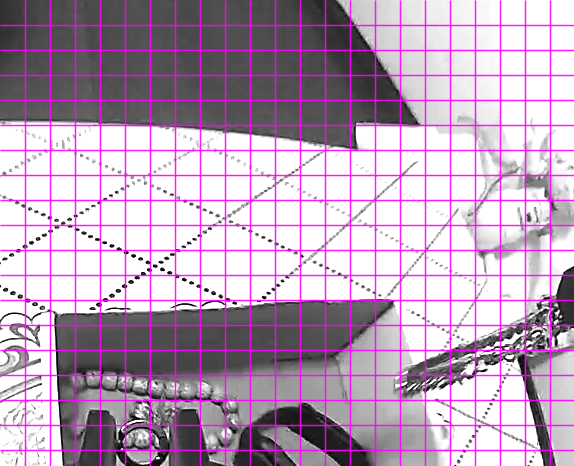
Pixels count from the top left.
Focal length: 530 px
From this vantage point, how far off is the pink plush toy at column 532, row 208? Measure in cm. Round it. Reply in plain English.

The estimated depth of the pink plush toy at column 532, row 208 from the camera is 80 cm.

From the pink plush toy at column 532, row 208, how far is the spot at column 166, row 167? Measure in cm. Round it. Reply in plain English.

The actual distance between the pink plush toy at column 532, row 208 and the spot at column 166, row 167 is close to 67 cm.

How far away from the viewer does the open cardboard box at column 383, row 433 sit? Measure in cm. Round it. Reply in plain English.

The open cardboard box at column 383, row 433 appears at a camera distance of 27 cm.

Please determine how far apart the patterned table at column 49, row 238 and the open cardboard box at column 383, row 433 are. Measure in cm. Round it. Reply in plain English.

A straight line from the patterned table at column 49, row 238 to the open cardboard box at column 383, row 433 would be 22 cm long.

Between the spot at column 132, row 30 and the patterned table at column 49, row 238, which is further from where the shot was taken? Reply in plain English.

Between the patterned table at column 49, row 238 and the spot at column 132, row 30, the one lying at greater depth is the spot at column 132, row 30.

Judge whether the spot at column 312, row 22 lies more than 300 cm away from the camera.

No

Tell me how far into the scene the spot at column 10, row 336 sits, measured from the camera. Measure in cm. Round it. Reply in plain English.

By my estimate, the spot at column 10, row 336 is 24 cm from the camera.

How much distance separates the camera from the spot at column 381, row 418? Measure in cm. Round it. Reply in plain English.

The spot at column 381, row 418 lies at roughly 27 cm from the camera.

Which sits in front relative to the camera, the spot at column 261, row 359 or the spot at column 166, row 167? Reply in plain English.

Between the spot at column 261, row 359 and the spot at column 166, row 167, the one closer to the camera is the spot at column 261, row 359.

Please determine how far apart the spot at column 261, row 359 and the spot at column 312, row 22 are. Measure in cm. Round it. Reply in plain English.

In the real scene, the spot at column 261, row 359 and the spot at column 312, row 22 are separated by 142 cm, point to point.

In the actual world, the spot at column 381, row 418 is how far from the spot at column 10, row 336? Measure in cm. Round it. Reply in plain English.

The straight-line distance between the spot at column 381, row 418 and the spot at column 10, row 336 is 21 cm.

